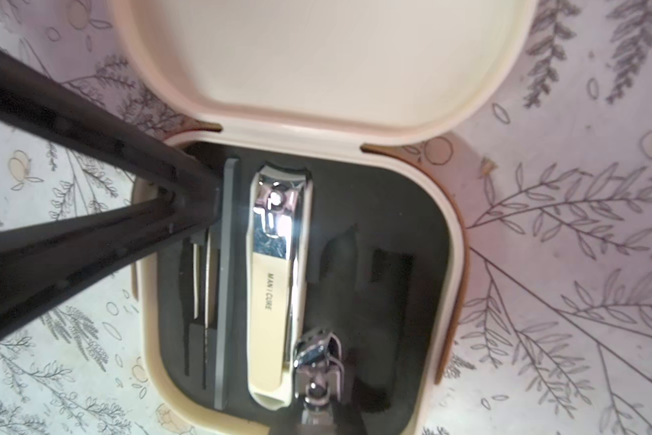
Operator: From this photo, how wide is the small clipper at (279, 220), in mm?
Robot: 19 mm
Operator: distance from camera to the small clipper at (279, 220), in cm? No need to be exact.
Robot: 11 cm
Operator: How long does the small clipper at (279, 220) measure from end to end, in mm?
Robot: 85 mm
